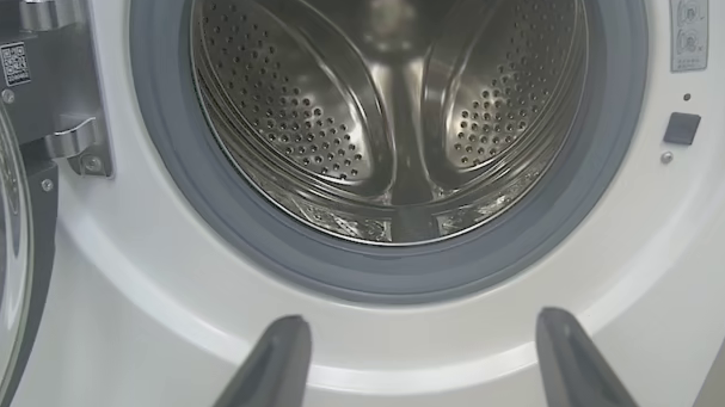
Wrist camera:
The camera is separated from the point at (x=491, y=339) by 0.477 m.
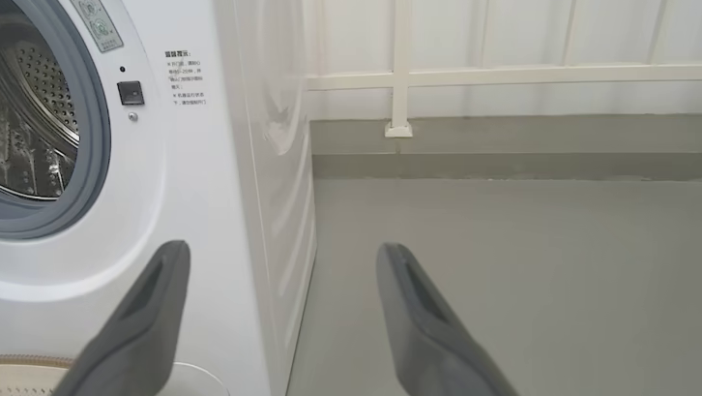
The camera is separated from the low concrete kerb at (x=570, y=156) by 1.230 m.
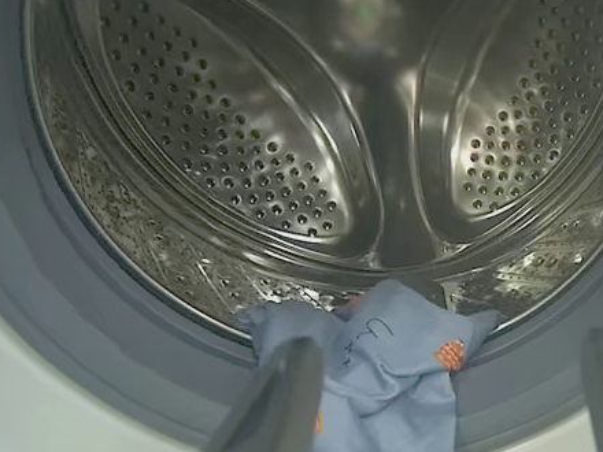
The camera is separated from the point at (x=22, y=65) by 0.310 m.
